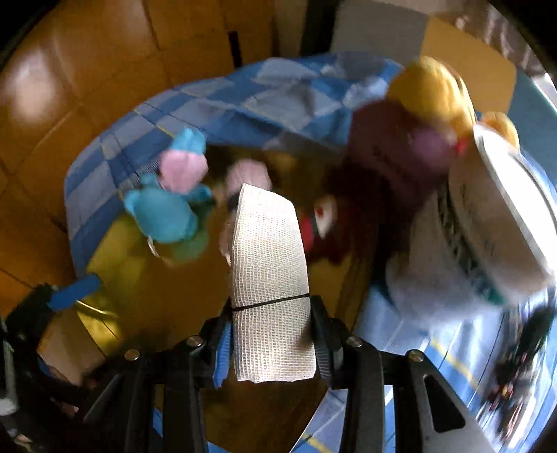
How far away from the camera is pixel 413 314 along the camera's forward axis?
16.5 centimetres

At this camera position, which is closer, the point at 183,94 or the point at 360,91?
the point at 360,91

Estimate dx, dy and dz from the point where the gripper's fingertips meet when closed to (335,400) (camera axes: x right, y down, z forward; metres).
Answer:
(0.054, 0.104, 0.018)

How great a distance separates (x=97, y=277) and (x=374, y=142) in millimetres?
287

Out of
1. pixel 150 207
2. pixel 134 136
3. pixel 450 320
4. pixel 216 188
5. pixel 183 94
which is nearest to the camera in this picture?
pixel 450 320

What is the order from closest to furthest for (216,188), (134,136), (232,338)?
(232,338)
(216,188)
(134,136)

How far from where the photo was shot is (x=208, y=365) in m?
0.064

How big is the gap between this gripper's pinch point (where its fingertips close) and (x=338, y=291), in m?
0.095

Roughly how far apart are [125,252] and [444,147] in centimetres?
38.1

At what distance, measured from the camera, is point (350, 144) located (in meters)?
0.196

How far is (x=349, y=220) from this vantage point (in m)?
0.195

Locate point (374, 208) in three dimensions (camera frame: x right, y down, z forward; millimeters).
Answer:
(99, -34, 192)

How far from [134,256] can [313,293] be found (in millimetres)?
230

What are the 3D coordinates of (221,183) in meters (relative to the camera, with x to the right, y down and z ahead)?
(-0.073, -0.083, 0.283)

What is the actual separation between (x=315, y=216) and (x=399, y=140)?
106 mm

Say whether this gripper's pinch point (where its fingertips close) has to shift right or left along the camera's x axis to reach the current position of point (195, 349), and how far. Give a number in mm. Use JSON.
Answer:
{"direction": "left", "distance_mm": 30}

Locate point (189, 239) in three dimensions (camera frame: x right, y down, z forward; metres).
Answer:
(-0.103, -0.005, 0.246)

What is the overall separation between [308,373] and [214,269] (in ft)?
0.525

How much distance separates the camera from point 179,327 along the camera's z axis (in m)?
0.195

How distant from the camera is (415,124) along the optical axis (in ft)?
0.463

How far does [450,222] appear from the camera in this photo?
0.336 ft

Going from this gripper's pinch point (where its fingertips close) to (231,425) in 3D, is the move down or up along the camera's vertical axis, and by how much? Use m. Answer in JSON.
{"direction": "down", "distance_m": 0.137}

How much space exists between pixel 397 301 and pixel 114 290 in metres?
0.333

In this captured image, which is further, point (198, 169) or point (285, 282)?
point (198, 169)

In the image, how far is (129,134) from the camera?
437 mm

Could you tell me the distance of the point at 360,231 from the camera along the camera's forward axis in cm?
19.2

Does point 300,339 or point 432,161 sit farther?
point 432,161
